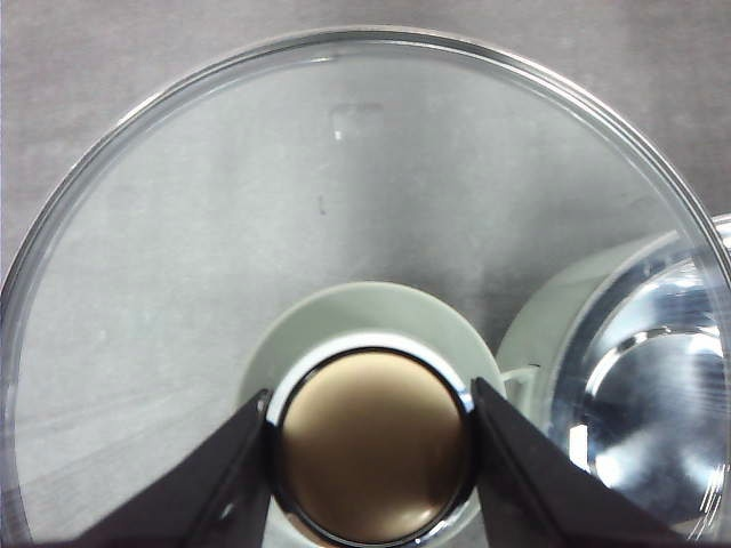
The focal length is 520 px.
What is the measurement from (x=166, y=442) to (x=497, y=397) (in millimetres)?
367

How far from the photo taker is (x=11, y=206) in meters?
0.417

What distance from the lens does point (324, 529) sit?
10.4cm

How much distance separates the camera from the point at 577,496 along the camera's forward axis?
3.02 inches

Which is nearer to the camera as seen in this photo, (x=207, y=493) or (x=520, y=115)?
(x=207, y=493)

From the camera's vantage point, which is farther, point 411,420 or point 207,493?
point 411,420

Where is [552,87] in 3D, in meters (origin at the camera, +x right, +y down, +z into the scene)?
(0.058, -0.063, 0.176)

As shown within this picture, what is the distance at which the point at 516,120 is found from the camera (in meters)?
0.436

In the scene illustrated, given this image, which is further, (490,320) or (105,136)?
(490,320)

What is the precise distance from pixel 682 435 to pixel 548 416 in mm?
153

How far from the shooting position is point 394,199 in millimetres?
426

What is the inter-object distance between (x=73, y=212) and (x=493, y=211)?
32.1 centimetres

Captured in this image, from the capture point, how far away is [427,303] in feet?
0.440

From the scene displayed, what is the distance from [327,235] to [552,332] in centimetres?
20.0

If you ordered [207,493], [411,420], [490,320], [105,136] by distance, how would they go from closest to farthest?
1. [207,493]
2. [411,420]
3. [105,136]
4. [490,320]

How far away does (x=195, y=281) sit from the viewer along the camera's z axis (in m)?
0.423

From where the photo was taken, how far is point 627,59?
1.400ft

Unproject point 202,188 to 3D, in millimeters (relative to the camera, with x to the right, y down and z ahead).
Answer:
(-147, -70, 431)

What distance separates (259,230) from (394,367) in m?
0.331

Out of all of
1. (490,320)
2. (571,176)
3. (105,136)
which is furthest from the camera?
(571,176)

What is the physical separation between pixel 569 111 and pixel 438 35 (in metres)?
0.052

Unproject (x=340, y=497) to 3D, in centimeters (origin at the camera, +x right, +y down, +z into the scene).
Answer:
(-0.8, 4.5, 10.5)

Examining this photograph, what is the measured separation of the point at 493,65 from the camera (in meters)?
0.177
